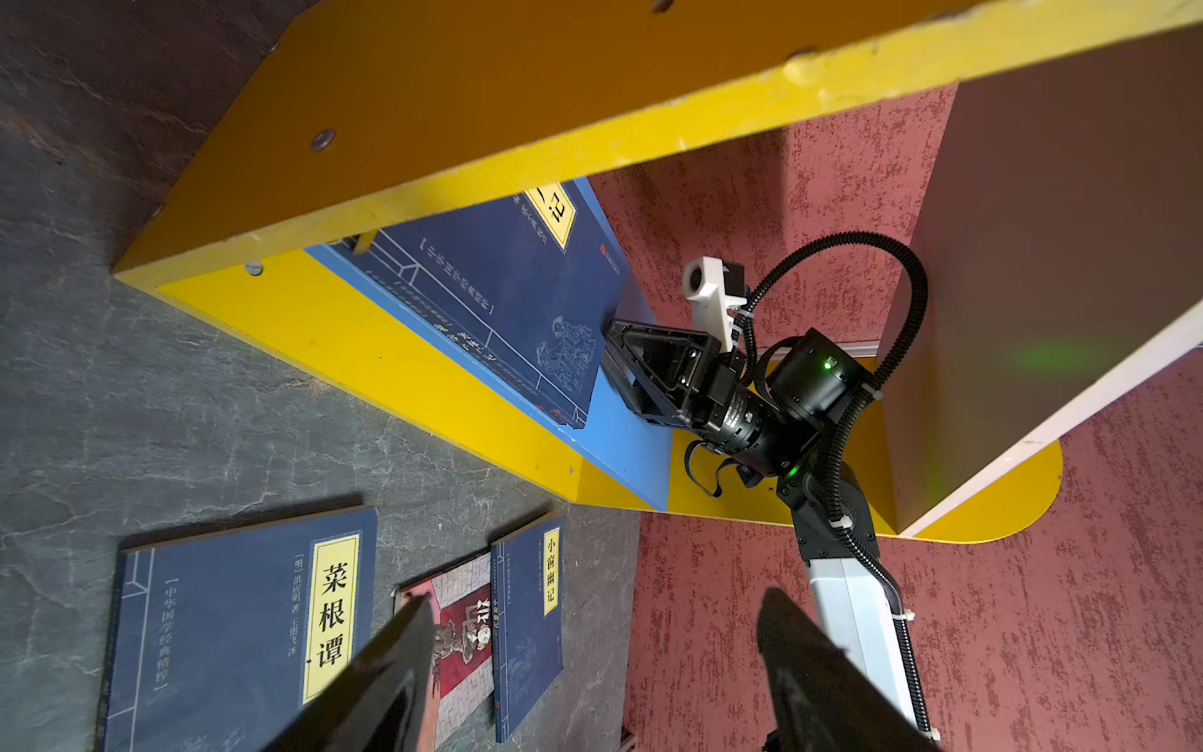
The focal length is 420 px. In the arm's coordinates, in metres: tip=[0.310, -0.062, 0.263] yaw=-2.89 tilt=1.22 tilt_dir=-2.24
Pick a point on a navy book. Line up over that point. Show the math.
Navy book: at (244, 606)
Where the gripper would land: (100, 526)
Error right in the image ≈ 0.058 m
Error up in the image ≈ -0.050 m
Image right, in the arm's axes = (cos(yaw), sin(yaw)) = (cos(-2.89), sin(-2.89)) = (-0.969, -0.249)
Image up, in the arm's axes = (-sin(yaw), cos(yaw)) = (0.249, -0.969)
Move = error right × image right + error up × image up = 0.058 × (-0.969, -0.249) + (-0.050) × (0.249, -0.969) = (-0.069, 0.034) m
Target = tip + move = (0.310, -0.062) + (-0.069, 0.034) = (0.241, -0.028) m
Length of the move = √((-0.069)² + 0.034²) = 0.077 m
Lined up already (within 0.02 m)? 0.077 ≥ 0.02, so no
